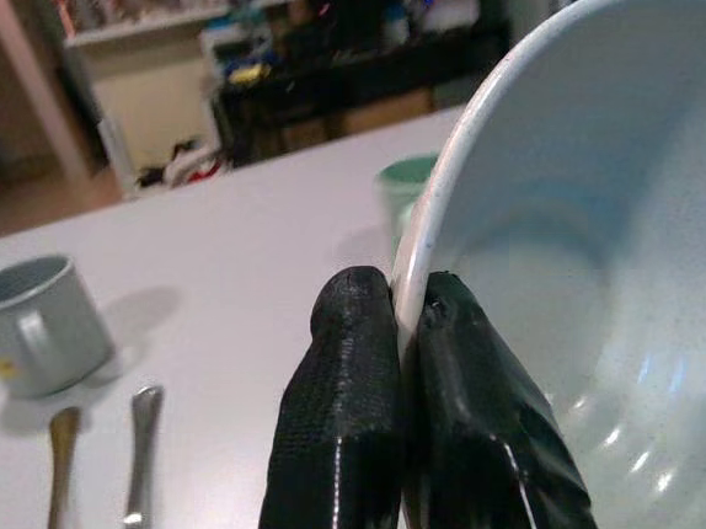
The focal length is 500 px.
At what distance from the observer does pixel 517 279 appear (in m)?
0.128

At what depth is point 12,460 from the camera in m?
0.318

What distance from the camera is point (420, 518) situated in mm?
69

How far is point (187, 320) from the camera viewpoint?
433mm

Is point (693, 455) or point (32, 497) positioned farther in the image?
point (32, 497)

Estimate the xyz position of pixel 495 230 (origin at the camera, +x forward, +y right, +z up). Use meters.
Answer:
(0.123, 0.035, 0.008)

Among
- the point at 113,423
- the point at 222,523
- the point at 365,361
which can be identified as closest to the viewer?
the point at 365,361

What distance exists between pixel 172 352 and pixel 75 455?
10.0cm

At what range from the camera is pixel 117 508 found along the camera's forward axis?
273 millimetres

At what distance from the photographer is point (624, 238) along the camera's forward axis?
14.2 centimetres

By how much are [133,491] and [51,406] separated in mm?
125

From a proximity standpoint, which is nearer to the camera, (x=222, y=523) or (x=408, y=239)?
(x=408, y=239)

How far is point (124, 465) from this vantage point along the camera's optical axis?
0.978ft

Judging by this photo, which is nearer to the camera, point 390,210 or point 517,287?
point 517,287

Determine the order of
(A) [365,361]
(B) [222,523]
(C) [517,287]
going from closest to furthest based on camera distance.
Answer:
(A) [365,361] → (C) [517,287] → (B) [222,523]

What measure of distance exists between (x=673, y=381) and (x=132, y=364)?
36.5 centimetres

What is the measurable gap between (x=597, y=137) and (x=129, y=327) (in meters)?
0.417

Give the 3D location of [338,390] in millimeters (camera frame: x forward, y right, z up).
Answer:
(62, -2, -16)

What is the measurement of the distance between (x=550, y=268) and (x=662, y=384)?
0.049 m

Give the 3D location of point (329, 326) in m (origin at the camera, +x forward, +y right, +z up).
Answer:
(0.073, -0.003, -0.009)

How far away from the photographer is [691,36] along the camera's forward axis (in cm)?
10.7

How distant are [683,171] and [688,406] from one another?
6.5 centimetres

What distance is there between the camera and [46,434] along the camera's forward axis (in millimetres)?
334
